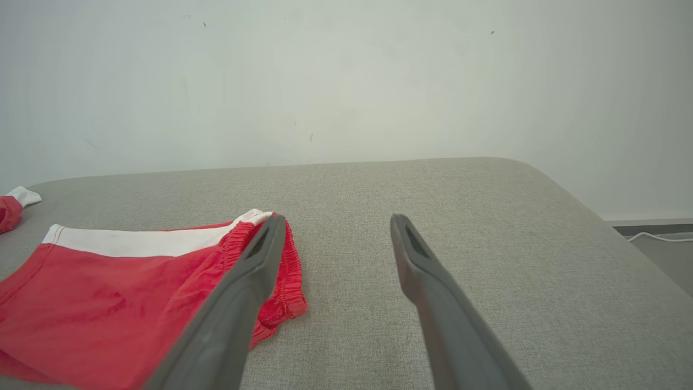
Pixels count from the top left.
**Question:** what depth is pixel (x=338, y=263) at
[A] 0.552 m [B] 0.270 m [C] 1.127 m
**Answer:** B

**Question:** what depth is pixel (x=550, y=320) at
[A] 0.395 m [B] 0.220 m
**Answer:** B

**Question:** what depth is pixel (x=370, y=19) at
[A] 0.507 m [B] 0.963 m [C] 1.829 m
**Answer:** A

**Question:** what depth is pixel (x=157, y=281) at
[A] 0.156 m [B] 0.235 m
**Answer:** B

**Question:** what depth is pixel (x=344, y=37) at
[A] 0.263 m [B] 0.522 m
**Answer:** B

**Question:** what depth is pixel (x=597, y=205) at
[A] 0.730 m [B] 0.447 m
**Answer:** A

